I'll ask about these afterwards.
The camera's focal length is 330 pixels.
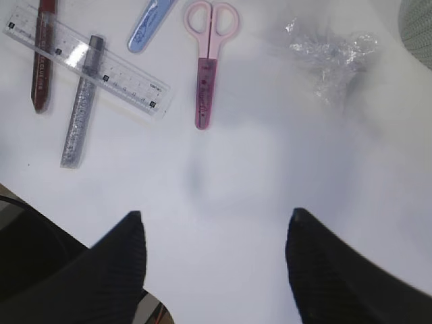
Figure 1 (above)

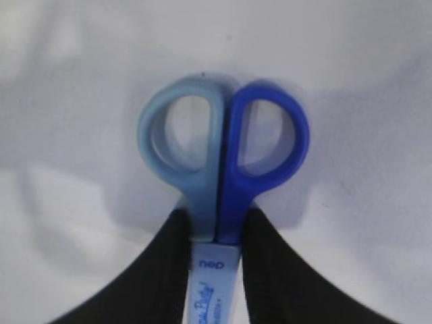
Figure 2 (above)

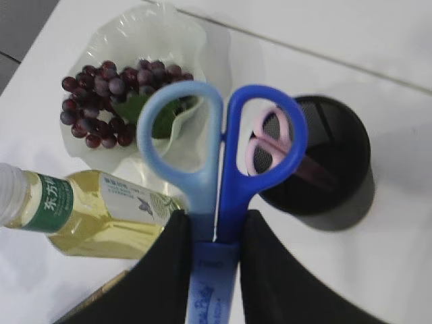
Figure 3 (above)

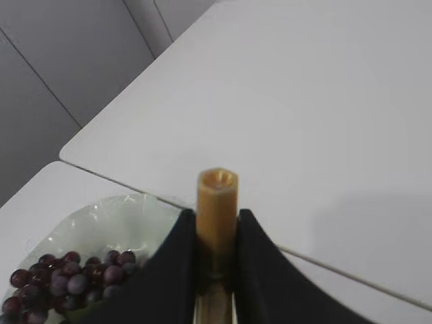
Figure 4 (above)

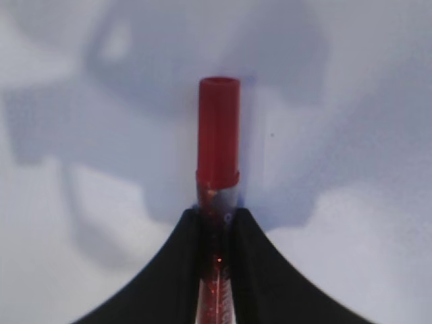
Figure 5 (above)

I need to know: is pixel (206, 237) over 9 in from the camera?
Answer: no
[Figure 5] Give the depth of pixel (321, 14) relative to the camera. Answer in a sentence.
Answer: It's 3.8 in away.
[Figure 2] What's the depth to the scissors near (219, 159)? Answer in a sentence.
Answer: That's 4.1 in.
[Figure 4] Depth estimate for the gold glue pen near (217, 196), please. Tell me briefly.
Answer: Somewhere near 3.6 in.
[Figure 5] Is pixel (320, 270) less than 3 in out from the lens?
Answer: no
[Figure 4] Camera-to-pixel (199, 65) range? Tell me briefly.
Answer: 28.9 in, roughly.
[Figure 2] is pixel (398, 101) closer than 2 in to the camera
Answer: no
